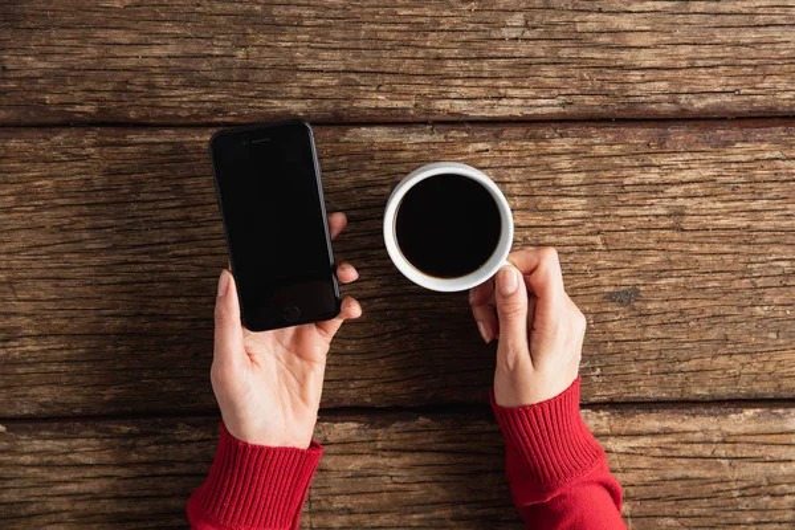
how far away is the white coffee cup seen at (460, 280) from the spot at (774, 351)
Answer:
~27 cm
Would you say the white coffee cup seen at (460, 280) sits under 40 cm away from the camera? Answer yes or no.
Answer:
No
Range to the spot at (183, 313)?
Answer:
~80 cm
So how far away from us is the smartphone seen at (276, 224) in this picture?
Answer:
~73 cm
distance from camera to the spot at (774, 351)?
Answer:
~81 cm
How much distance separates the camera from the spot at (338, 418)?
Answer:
~81 cm
